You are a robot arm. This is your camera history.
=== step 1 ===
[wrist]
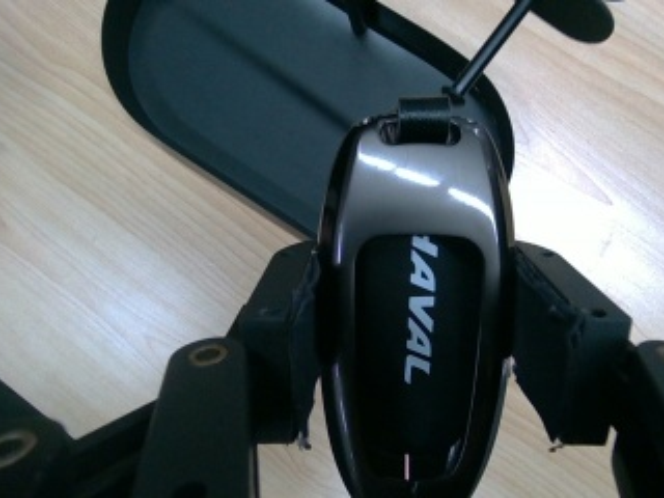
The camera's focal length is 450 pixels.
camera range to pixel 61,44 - 14 inches.
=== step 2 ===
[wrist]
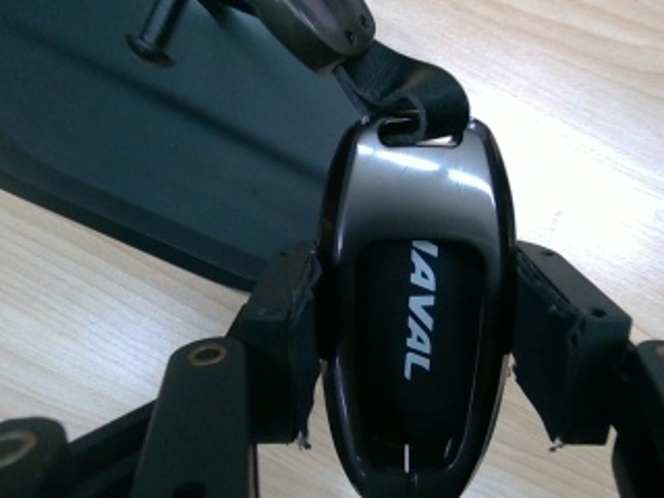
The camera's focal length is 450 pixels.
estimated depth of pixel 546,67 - 10 inches.
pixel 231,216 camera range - 11 inches.
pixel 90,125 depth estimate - 11 inches.
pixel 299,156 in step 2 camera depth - 10 inches.
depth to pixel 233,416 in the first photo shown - 2 inches.
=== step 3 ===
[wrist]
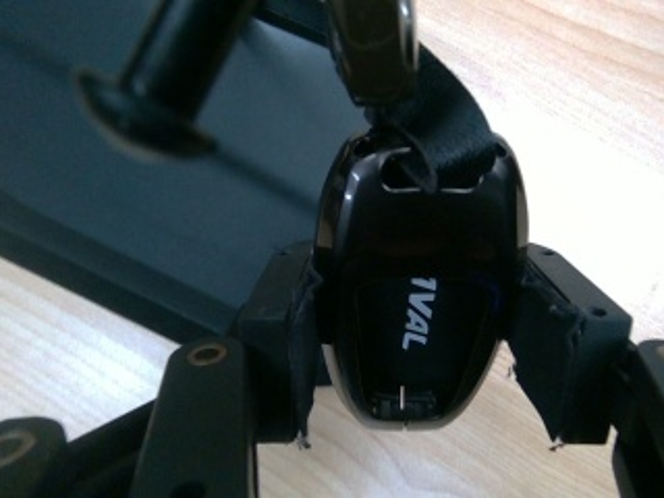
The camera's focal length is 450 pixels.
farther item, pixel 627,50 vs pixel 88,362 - Pixel 88,362.
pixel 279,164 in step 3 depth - 9 inches.
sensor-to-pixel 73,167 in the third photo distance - 9 inches.
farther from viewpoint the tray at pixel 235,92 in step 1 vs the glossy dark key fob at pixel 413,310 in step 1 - The tray.
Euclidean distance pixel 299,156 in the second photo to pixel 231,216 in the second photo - 2 inches.
